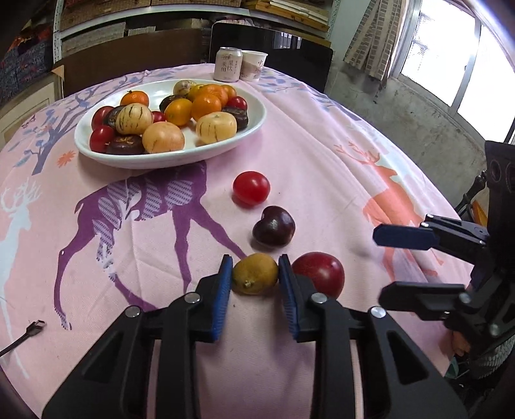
Vertical direction of the cherry tomato at <251, 187> from the paper cup in the frame: down
For the cherry tomato at <251, 187> to get to the red tomato at <100, 137>, it must be dragged across the image to the left.
If the paper cup were picked up and set down at the red tomato at <100, 137>, it would have traveled across the image to the left.
Sliding the white plate at <158, 91> over to the cherry tomato at <251, 187> would move it in the image in this vertical direction: down.
